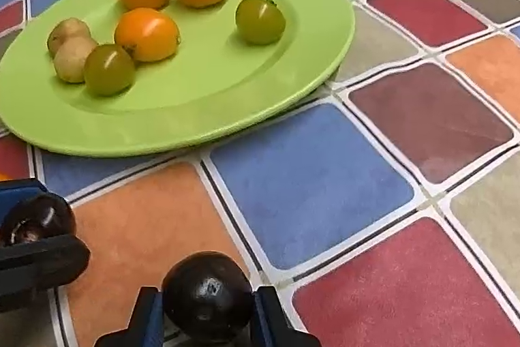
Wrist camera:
Question: If the fingers spread to 1 cm, is the dark fruit seen at <206, 289> too wide for them? True or false?
Answer: True.

Question: What camera-frame translation would place the dark fruit seen at <206, 289> exactly where the green plate seen at <221, 83> is (left/right, up/down, forward/back)? Measure in cm.
Answer: Right by 1 cm, up by 8 cm, forward by 10 cm.

Question: Depth from the camera, the orange seen at <145, 34> as reference: is the dark fruit seen at <206, 289> farther or closer?
Answer: Closer.

Question: The direction from the dark fruit seen at <206, 289> to the orange seen at <145, 34> in the image: down or up?
Answer: Up.

